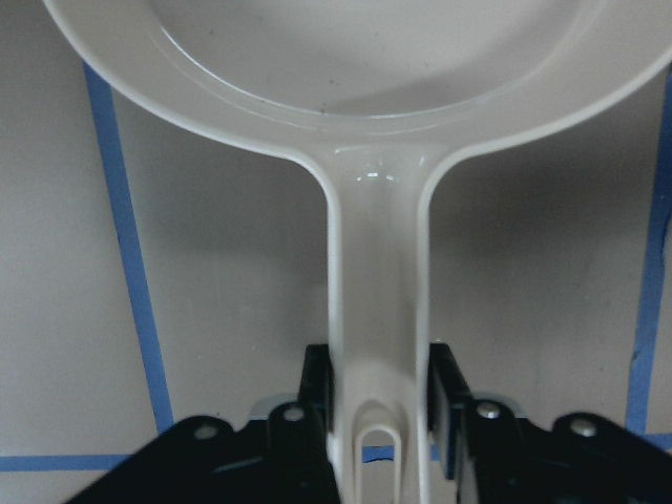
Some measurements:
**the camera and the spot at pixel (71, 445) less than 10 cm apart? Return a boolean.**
false

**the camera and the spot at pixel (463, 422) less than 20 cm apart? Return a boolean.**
true

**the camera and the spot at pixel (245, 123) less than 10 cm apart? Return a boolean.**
false

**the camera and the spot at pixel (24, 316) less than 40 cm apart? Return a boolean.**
true

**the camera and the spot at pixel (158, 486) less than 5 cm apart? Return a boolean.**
false

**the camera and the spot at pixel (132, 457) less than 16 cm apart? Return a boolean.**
true

